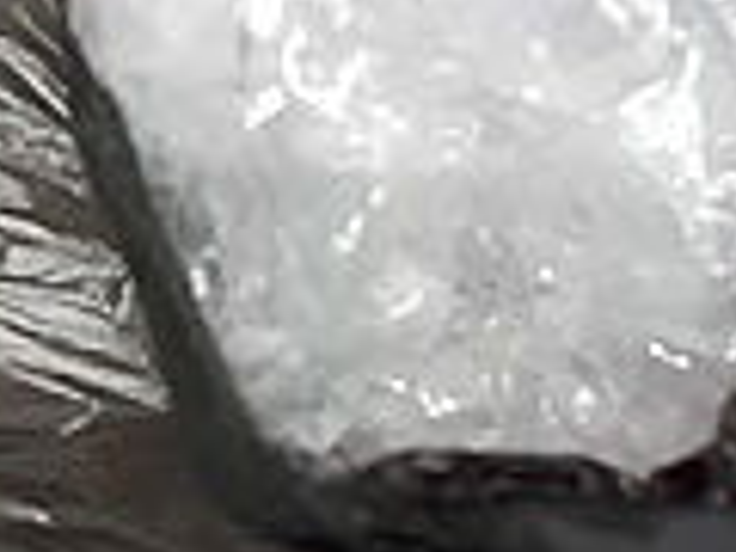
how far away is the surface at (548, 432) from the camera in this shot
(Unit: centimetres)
approximately 14.0 centimetres
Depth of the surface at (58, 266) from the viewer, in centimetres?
approximately 15.3 centimetres
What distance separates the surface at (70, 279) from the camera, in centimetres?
approximately 15.4 centimetres
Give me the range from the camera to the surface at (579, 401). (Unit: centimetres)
approximately 14.0 centimetres
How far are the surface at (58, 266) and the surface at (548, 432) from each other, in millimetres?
approximately 139 millimetres
